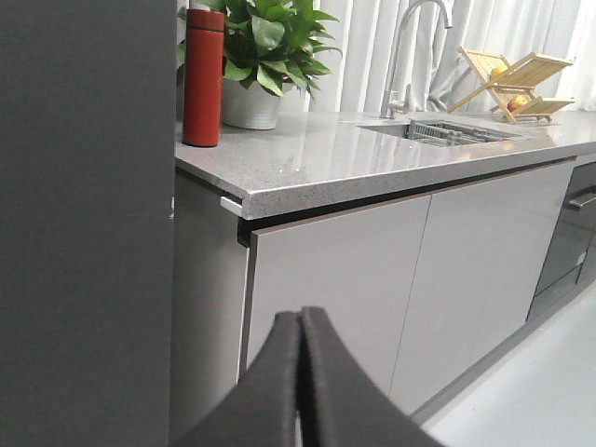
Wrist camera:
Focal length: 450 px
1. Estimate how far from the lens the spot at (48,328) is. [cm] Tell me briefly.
About 42.5 centimetres from the camera.
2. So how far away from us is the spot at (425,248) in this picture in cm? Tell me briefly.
Depth: 106.8 centimetres.
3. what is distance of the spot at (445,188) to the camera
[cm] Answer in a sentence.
I'd estimate 106.1 centimetres.
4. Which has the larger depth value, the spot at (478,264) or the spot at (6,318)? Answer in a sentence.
The spot at (478,264), it's more distant.
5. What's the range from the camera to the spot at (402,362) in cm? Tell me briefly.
About 117.9 centimetres.
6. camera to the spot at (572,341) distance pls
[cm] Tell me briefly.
Estimated at 209.3 centimetres.
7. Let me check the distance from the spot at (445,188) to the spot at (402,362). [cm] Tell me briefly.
Around 46.3 centimetres.
